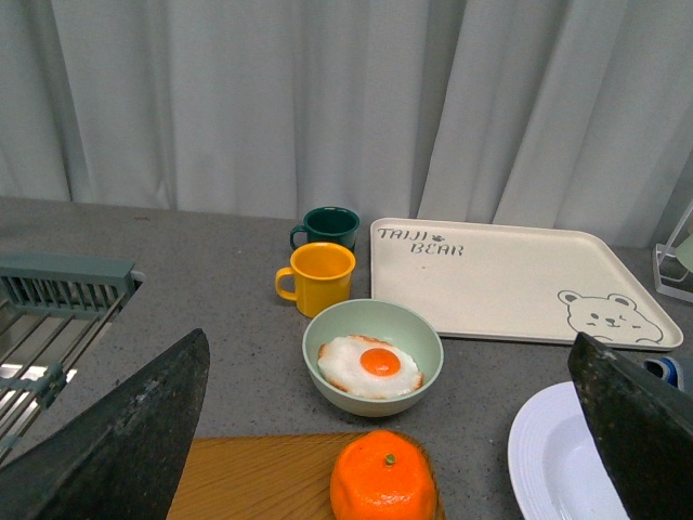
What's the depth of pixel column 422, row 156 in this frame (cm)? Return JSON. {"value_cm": 68.1}
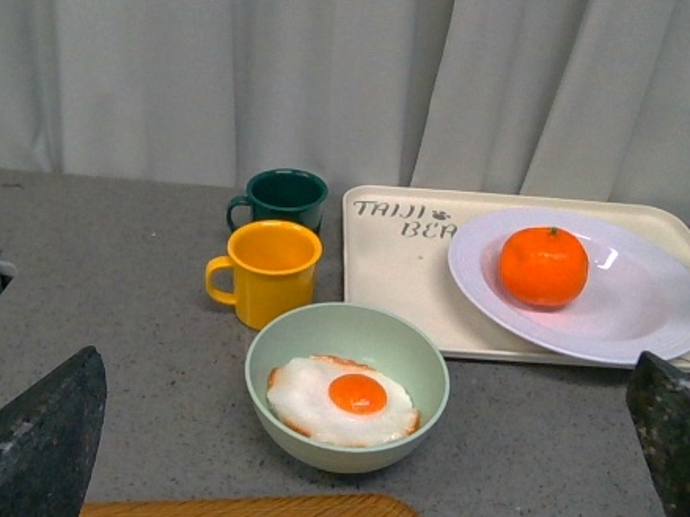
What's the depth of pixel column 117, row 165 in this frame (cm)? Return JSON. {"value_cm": 72.8}
